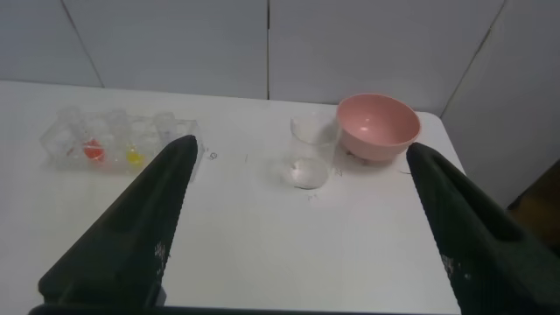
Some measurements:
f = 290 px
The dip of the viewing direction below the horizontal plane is 47 degrees.
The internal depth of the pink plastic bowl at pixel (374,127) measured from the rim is 0.062 m.
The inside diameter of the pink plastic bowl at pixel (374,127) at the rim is 0.141 m.
